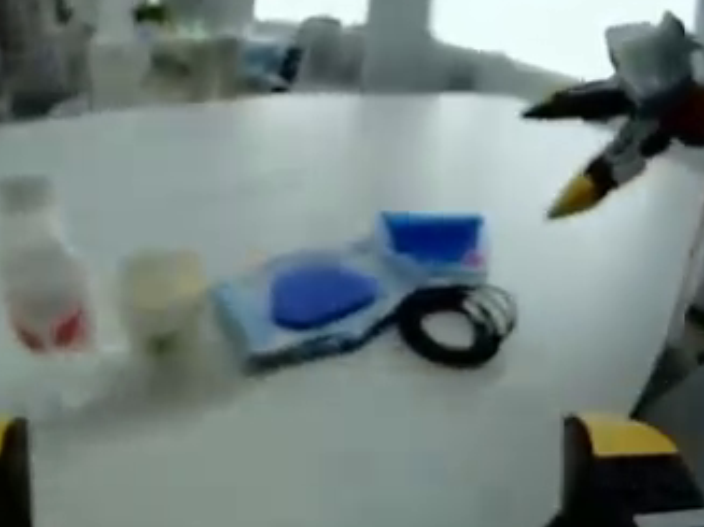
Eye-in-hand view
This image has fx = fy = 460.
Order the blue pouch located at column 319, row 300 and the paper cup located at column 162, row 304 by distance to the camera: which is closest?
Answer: the paper cup
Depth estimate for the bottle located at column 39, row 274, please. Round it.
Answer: ~22cm
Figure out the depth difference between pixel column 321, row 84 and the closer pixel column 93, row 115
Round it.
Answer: ~146cm
